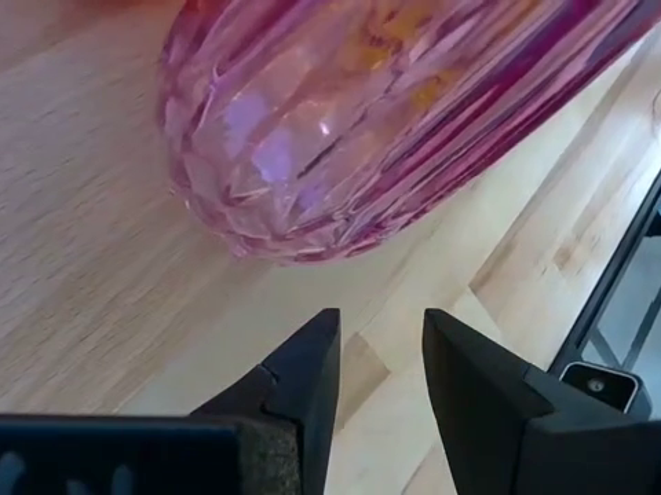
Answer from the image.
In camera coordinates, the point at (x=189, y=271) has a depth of 17.9 cm.
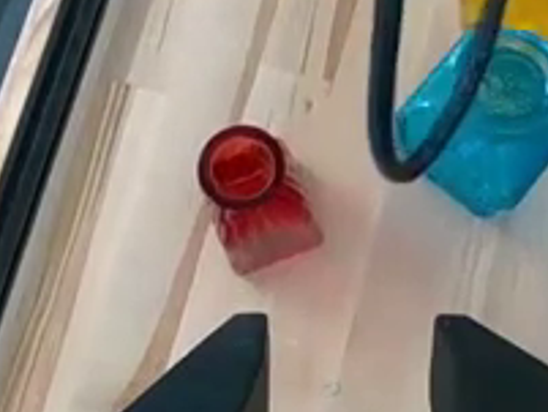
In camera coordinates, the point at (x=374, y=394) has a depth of 45.5 cm.
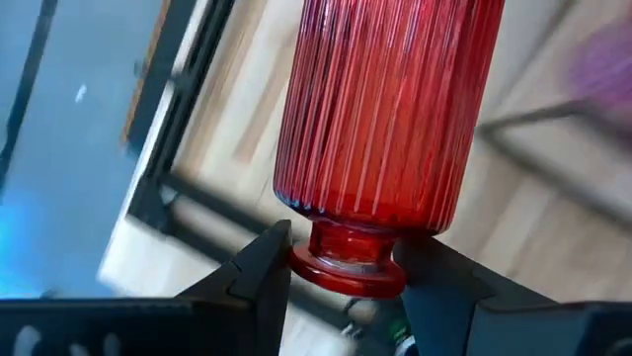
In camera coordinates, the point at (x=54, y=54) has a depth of 140.5 cm.
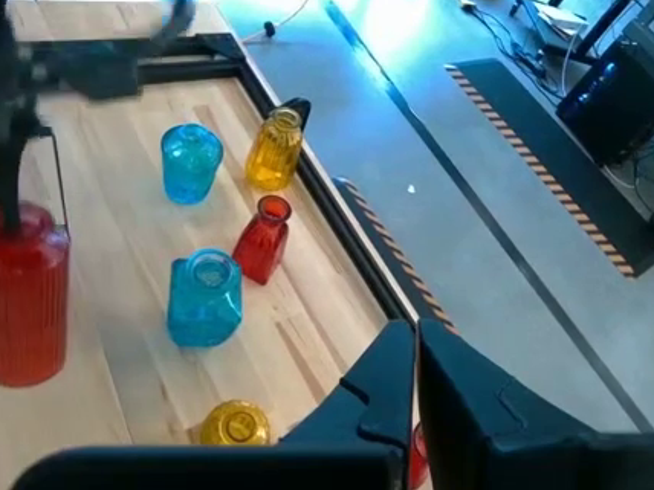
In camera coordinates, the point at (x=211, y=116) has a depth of 73.7 cm.
